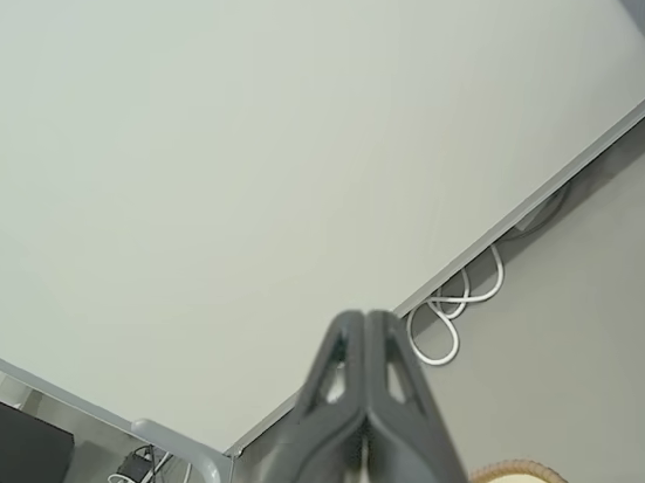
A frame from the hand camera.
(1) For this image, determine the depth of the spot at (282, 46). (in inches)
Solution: 26.2
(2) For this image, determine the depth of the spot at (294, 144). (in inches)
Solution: 28.6
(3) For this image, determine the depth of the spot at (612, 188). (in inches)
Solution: 30.5
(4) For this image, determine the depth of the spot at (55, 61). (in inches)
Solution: 26.3
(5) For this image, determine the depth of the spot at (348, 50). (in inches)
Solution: 26.4
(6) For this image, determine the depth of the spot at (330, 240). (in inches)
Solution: 31.4
